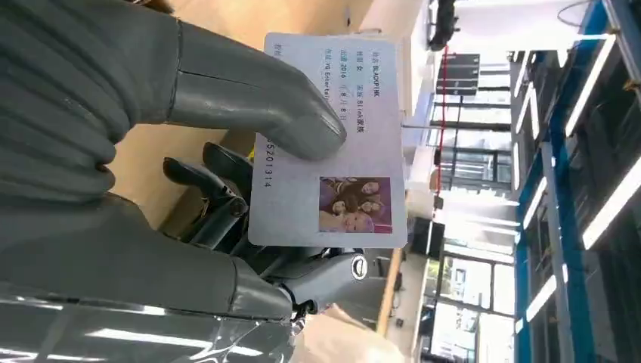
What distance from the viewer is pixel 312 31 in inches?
29.30

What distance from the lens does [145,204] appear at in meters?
0.43

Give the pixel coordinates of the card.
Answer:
[364, 154]
